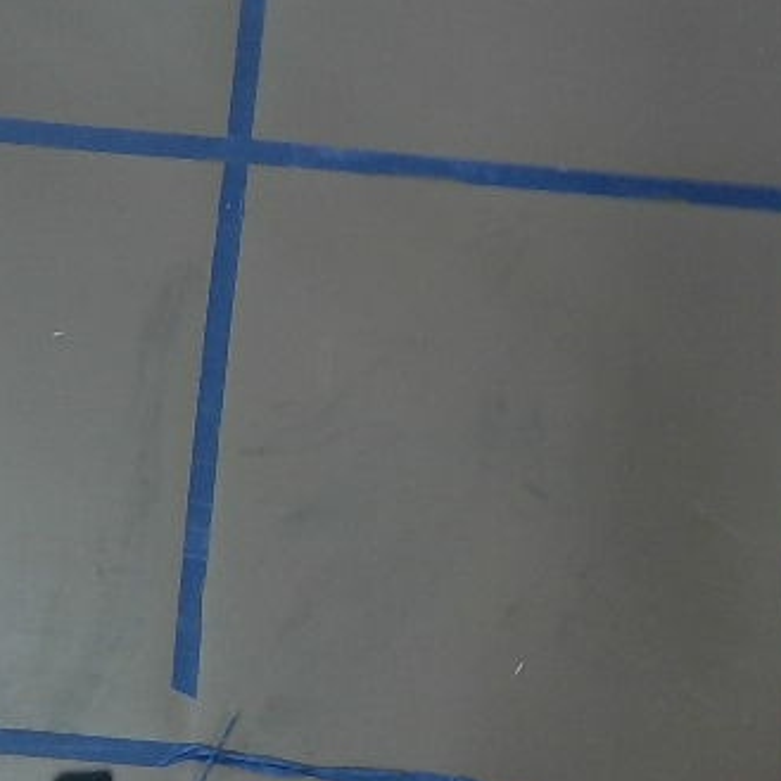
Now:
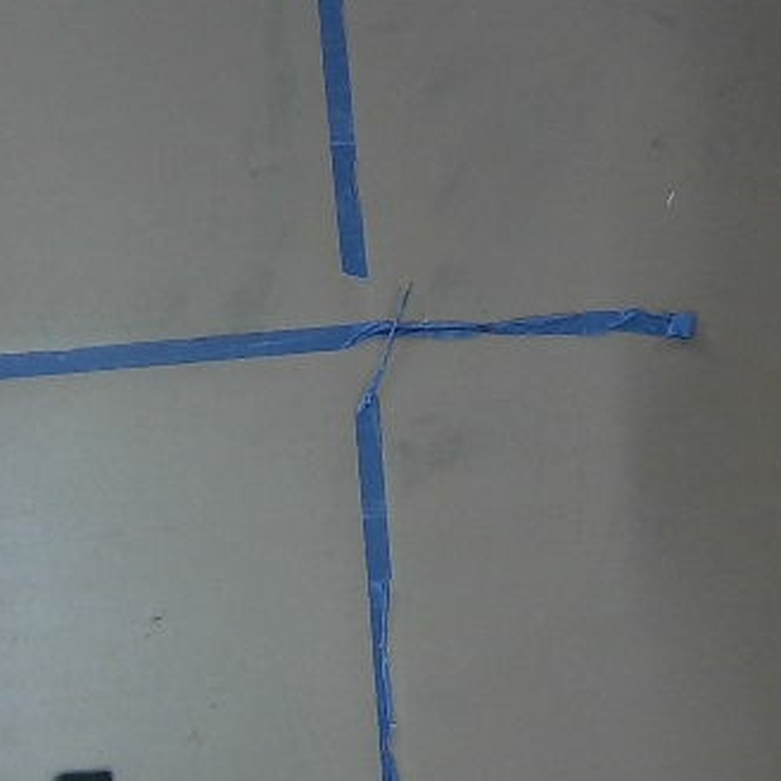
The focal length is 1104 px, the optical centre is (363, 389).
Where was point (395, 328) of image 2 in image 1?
[214, 755]
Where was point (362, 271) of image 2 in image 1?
[191, 690]
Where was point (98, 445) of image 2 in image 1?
out of view
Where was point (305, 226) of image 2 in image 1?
[142, 634]
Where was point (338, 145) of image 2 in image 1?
[191, 559]
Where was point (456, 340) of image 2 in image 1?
[277, 778]
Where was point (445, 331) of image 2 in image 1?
[266, 766]
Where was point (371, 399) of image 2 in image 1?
out of view
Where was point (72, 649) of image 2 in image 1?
out of view
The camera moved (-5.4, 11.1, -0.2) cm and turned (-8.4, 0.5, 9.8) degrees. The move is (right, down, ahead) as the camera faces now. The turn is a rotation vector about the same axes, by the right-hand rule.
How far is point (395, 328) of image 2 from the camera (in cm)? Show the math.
Same point in image 1: (214, 755)
Lens distortion: small
With the camera's turn undone = (214, 755) rotated by (8.4, -0.5, -9.8) degrees = (259, 603)
Disparity in y = 603 - 328 = 275 px
Pixels from centre = 603 - 389 = 214 px
Depth = (focal length × move down - pixels from centre × move ahead) / disparity = (1104 × 11.1 - 214 × (-0.2)) / 275 = (12254.4 - (-42.8)) / 275 = 12297.2 / 275 = 44.7 cm
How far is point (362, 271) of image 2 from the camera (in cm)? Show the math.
Same point in image 1: (191, 690)
Lens distortion: small
With the camera's turn undone = (191, 690) rotated by (8.4, -0.5, -9.8) degrees = (225, 547)
Disparity in y = 547 - 271 = 276 px
Pixels from centre = 547 - 389 = 158 px
Depth = (focal length × move down - pixels from centre × move ahead) / disparity = (1104 × 11.1 - 158 × (-0.2)) / 276 = (12254.4 - (-31.6)) / 276 = 12286 / 276 = 44.5 cm
